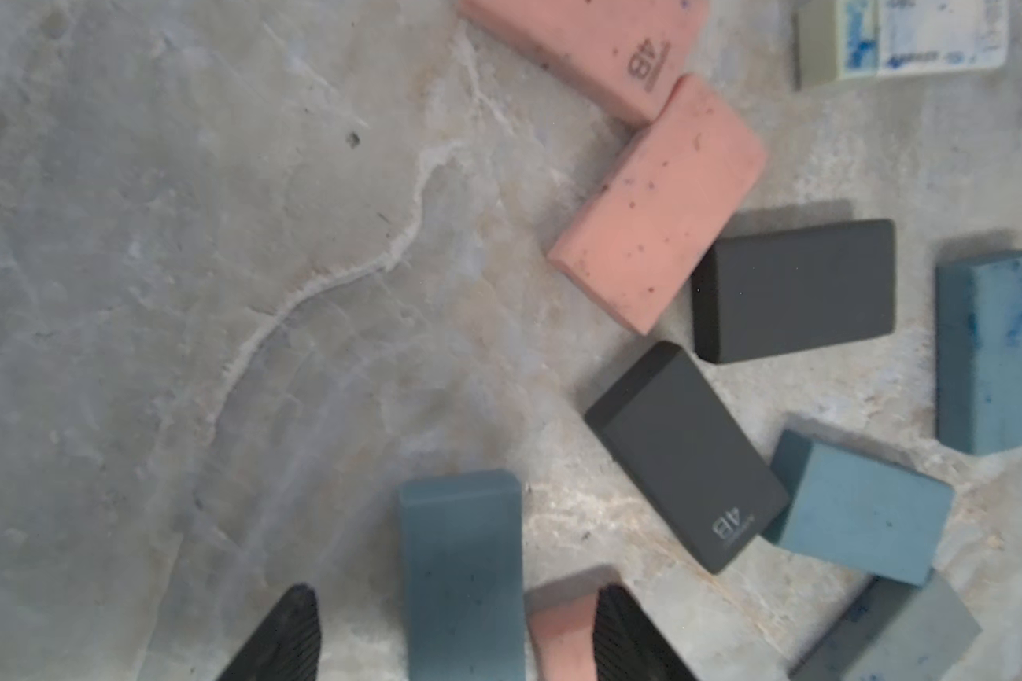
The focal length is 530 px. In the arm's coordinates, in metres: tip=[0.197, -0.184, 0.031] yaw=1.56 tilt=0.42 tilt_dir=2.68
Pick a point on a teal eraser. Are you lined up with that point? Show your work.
Teal eraser: pixel (464, 643)
Going straight down, the gripper lands at: (450, 570)
Error right in the picture ≈ 0.003 m
Error up in the picture ≈ -0.016 m
Picture right, in the arm's axes = (cos(yaw), sin(yaw)) = (cos(1.56), sin(1.56)) = (0.011, 1.000)
Picture up, in the arm's axes = (-sin(yaw), cos(yaw)) = (-1.000, 0.011)
Move = error right × picture right + error up × picture up = 0.003 × (0.011, 1.000) + (-0.016) × (-1.000, 0.011) = (0.016, 0.003) m
Goal = tip + move = (0.197, -0.184) + (0.016, 0.003) = (0.213, -0.181) m
Length of the move = √(0.016² + 0.003²) = 0.016 m
Lined up (within 0.02 m)? 0.016 < 0.02, so yes
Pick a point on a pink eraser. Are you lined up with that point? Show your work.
Pink eraser: pixel (562, 666)
Going straight down, the gripper lands at: (450, 570)
Error right in the picture ≈ 0.024 m
Error up in the picture ≈ -0.024 m
Picture right, in the arm's axes = (cos(yaw), sin(yaw)) = (cos(1.56), sin(1.56)) = (0.011, 1.000)
Picture up, in the arm's axes = (-sin(yaw), cos(yaw)) = (-1.000, 0.011)
Move = error right × picture right + error up × picture up = 0.024 × (0.011, 1.000) + (-0.024) × (-1.000, 0.011) = (0.024, 0.024) m
Goal = tip + move = (0.197, -0.184) + (0.024, 0.024) = (0.221, -0.160) m
Length of the move = √(0.024² + 0.024²) = 0.034 m
Lined up (within 0.02 m)? 0.034 ≥ 0.02, so no
